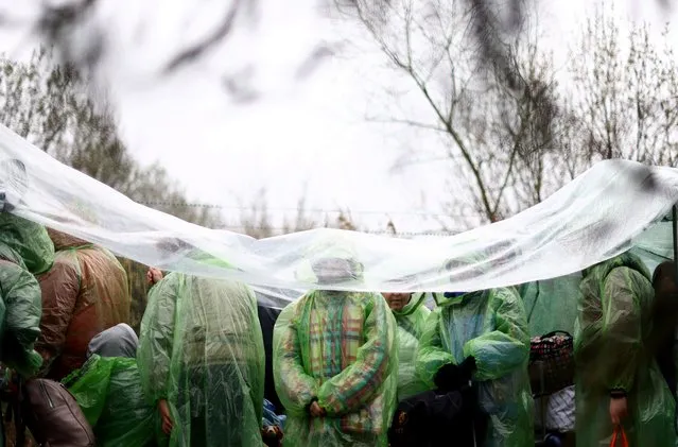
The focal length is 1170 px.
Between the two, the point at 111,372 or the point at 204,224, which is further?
the point at 204,224

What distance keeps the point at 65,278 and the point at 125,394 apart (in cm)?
80

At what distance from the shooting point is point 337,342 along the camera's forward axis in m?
5.86

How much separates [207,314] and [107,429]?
30.2 inches

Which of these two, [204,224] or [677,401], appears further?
[204,224]

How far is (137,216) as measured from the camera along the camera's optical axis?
5.46 meters

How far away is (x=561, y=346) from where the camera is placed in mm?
6234

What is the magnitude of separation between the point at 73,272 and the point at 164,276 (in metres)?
0.61

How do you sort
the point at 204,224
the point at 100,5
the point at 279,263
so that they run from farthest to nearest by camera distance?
1. the point at 204,224
2. the point at 100,5
3. the point at 279,263

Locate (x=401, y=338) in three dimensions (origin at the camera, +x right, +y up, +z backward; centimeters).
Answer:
(37, -67, -686)

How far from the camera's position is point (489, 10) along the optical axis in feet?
45.9

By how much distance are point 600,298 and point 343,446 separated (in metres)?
1.49

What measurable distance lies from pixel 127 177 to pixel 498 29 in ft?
17.0

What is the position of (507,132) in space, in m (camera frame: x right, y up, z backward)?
(2.01, 1.09, -13.94)

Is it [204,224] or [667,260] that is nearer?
[667,260]

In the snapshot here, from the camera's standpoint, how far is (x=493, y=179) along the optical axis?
13883mm

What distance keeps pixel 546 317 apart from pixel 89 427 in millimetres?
2824

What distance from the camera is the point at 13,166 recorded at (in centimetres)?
527

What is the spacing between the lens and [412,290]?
18.2 ft

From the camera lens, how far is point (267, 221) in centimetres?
1078

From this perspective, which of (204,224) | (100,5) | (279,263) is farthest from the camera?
(204,224)

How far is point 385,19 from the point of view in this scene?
13.1 metres

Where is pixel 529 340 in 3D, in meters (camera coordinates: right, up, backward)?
(0.98, -0.60, -5.99)
